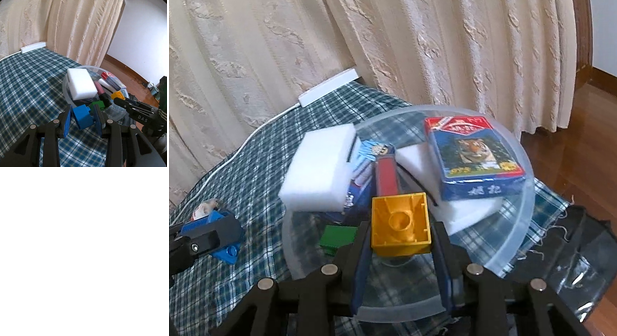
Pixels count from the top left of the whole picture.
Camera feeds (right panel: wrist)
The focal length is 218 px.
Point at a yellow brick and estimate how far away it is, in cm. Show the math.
Position in the image: (400, 224)
Edges: (396, 195), (402, 256)
Apparent span = √((402 - 396)² + (256 - 195)²) = 61 px
Actual span ≈ 3.5 cm
Distance from the camera = focal length · actual span / apparent span = 218 · 3.5 / 61 = 12.5 cm
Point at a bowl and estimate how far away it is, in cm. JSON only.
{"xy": [521, 228], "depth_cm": 11.7}
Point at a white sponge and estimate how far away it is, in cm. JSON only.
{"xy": [318, 172], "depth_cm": 17.5}
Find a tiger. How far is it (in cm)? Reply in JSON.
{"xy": [472, 158], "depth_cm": 14.4}
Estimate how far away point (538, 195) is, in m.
0.16
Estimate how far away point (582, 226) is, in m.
0.12
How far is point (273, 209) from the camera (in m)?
0.26
